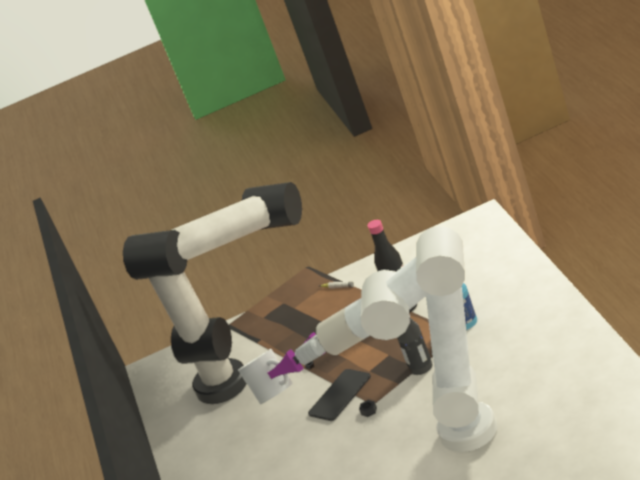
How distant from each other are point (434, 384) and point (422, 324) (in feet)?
1.337

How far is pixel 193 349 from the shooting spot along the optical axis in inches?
124.58

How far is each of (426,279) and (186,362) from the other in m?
0.779

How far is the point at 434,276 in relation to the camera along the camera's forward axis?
2620mm

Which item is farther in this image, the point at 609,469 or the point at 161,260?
the point at 161,260

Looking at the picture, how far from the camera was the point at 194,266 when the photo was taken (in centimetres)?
555.0

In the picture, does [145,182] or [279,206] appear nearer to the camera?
[279,206]

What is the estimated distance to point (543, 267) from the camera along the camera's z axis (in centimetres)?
325.2

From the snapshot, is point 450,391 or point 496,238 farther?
point 496,238

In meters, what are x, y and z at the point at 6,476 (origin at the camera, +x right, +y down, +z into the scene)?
(-1.030, 0.777, 4.823)

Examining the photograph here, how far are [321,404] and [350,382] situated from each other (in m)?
0.081

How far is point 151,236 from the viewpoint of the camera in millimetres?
3034

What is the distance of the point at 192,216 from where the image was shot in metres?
5.880

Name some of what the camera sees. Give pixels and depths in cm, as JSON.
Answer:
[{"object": "nut", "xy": [368, 408], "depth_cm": 301.3}, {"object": "bottle", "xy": [415, 349], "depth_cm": 304.1}]

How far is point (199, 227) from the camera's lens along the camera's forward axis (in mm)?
3080

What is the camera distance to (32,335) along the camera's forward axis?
18.100 ft

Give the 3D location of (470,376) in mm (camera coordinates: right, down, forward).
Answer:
(286, 260, 2792)

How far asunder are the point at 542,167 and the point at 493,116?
0.756m
